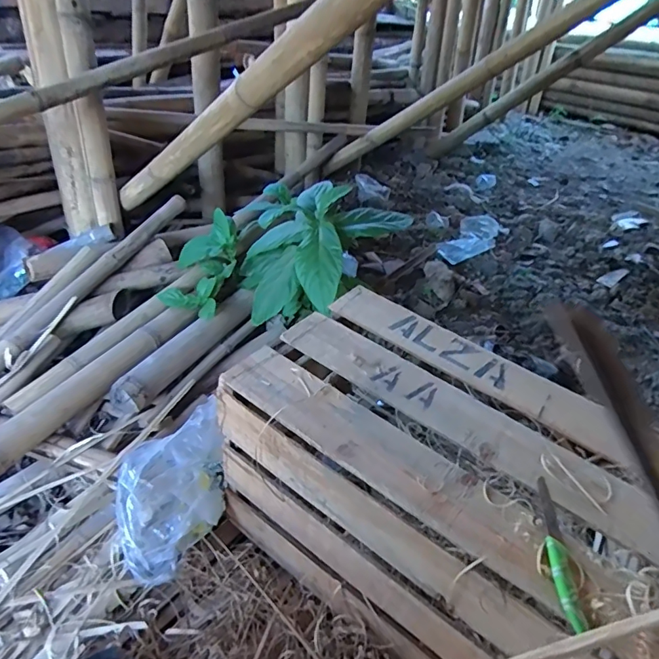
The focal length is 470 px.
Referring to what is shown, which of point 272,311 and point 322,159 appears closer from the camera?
point 272,311

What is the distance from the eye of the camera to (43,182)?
4.687 feet

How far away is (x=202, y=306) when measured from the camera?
118.6 cm

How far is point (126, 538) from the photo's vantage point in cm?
79.2

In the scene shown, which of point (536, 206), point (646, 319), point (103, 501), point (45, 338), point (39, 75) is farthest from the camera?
point (536, 206)

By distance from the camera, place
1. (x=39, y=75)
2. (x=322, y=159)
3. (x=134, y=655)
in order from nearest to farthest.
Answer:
1. (x=134, y=655)
2. (x=39, y=75)
3. (x=322, y=159)

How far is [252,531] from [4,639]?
38.2 cm

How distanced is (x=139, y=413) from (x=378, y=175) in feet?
5.487

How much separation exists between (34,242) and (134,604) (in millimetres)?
1147

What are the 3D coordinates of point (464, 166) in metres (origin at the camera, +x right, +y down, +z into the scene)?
(0.723, -0.873, 2.533)

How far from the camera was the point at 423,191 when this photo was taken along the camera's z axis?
217.9 centimetres

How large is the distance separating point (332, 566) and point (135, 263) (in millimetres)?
953

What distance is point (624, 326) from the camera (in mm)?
1490

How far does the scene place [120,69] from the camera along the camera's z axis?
112.6 centimetres

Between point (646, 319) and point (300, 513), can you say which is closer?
point (300, 513)

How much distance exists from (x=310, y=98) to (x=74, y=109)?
35.99 inches

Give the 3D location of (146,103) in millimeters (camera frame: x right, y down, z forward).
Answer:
(-586, -724, 1517)

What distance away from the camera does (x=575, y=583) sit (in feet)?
1.514

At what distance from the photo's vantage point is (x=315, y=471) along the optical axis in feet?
1.975

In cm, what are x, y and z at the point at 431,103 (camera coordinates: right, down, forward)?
(33.3, -73.6, 154.4)

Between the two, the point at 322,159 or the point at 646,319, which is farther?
the point at 322,159

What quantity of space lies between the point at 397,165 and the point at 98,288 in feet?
5.714

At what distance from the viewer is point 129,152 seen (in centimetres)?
150.0
